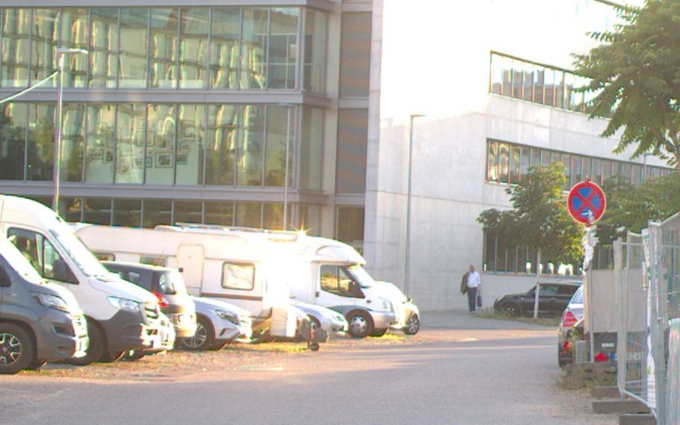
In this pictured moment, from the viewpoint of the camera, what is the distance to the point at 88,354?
37.0 metres

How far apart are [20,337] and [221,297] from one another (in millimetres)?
14397

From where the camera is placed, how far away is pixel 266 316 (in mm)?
51166

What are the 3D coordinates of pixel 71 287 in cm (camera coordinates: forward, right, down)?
(3690, -378, 105)

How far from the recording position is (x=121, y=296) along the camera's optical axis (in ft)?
134

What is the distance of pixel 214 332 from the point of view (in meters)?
51.1

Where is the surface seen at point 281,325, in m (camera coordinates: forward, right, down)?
(56.33, -1.26, 2.43)

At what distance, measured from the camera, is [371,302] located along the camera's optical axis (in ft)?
227

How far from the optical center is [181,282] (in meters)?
48.4

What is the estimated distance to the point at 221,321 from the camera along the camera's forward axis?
2003 inches

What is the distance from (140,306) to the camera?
134 ft

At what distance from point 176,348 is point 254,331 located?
735 cm

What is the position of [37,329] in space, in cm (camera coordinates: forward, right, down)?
(3682, -425, 163)

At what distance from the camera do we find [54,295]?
36.8 m
